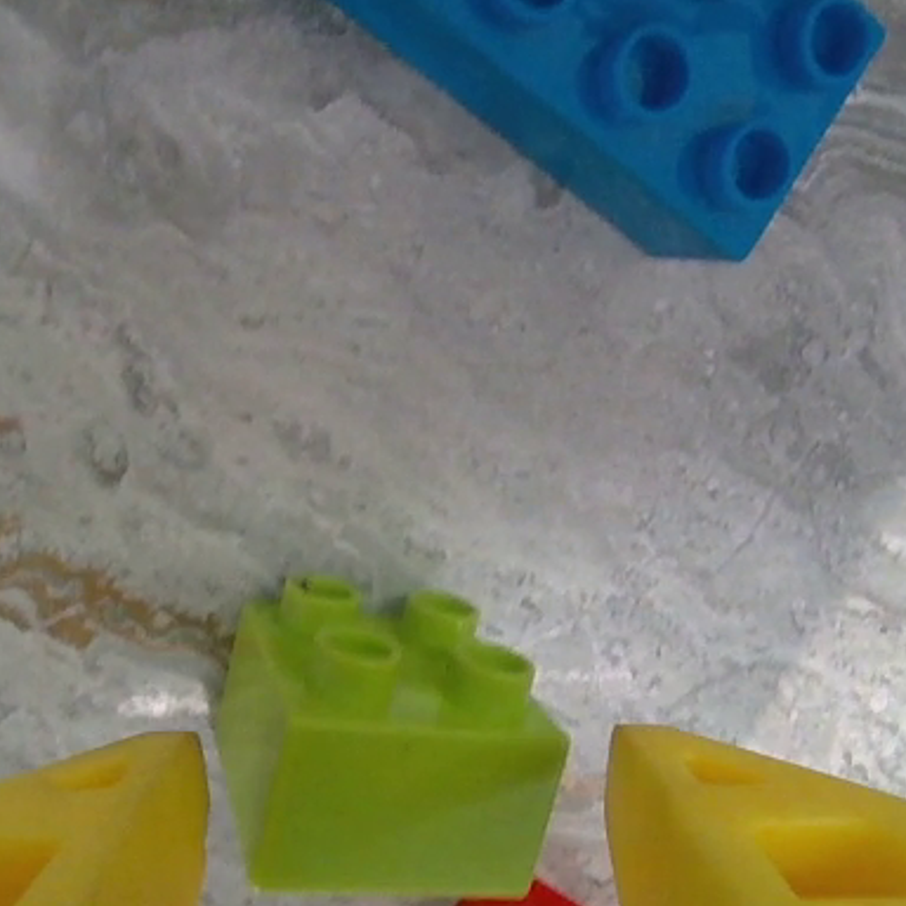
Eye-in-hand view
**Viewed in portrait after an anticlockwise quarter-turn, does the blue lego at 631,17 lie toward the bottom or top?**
top

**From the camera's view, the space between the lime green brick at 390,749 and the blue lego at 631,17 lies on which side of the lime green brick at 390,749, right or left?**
right

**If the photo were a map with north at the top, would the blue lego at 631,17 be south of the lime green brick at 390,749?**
no

